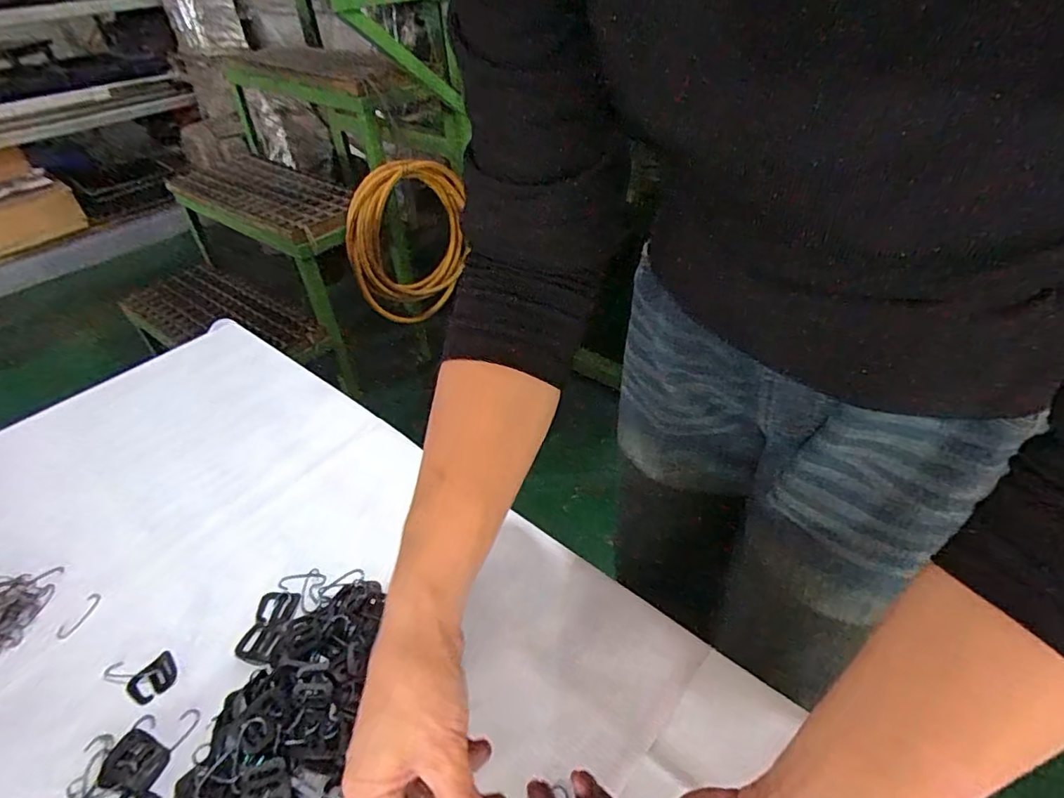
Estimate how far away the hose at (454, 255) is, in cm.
137.2
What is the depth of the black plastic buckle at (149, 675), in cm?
39.6
